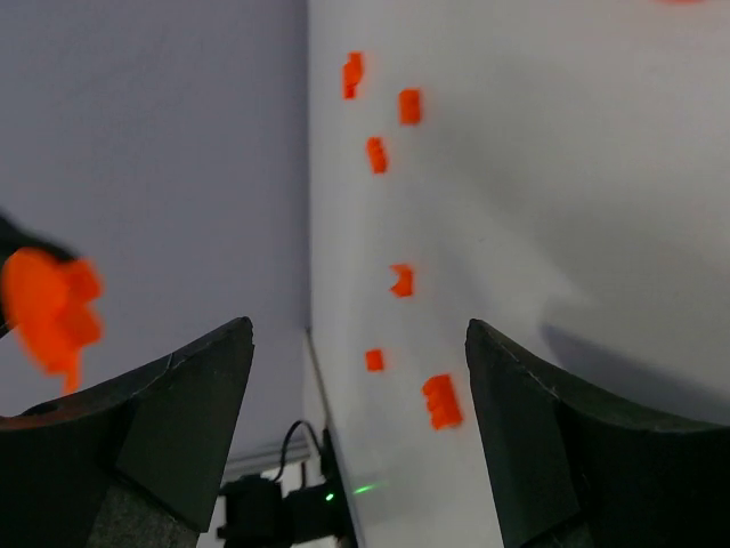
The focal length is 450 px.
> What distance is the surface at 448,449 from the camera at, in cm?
22.8 centimeters, roughly.
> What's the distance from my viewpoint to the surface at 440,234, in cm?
About 21.3 centimeters from the camera.
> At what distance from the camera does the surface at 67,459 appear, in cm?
Somewhere near 6.1 centimeters.
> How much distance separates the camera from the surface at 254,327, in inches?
Roughly 30.0 inches from the viewpoint.
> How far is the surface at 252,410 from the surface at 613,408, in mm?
Approximately 879 millimeters.
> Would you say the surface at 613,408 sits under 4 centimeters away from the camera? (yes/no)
No.
